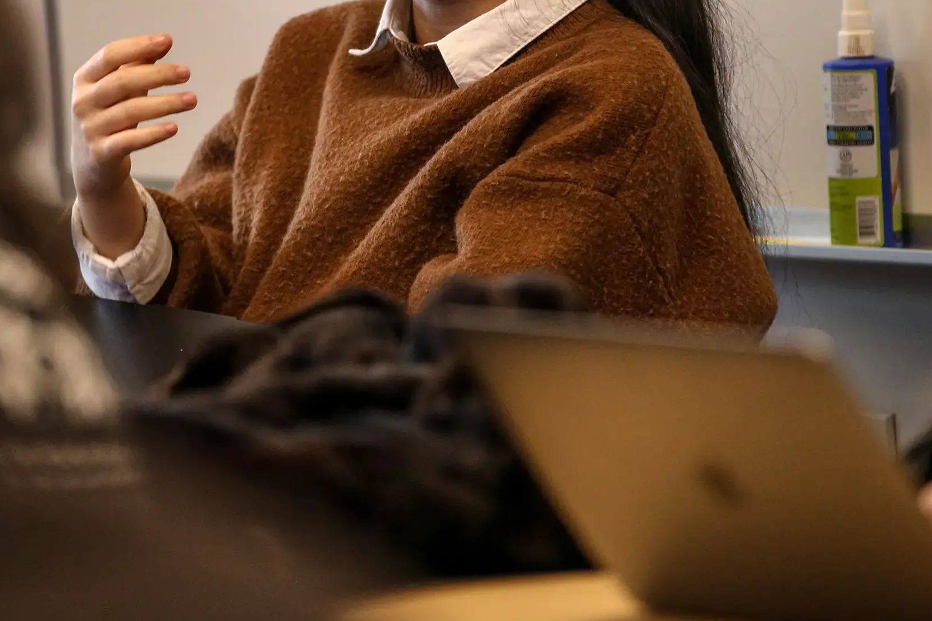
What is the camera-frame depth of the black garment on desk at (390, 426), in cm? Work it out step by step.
Edges: (135, 401), (589, 566)
True size parallel to the image plane ~ 18.8 cm
Apparent size = sqrt((589 - 135)**2 + (566 - 401)**2) = 483 px
Focal length ~ 5030 px
Distance = focal length * true size / apparent size = 5030 * 18.8 / 483 = 195.8 cm
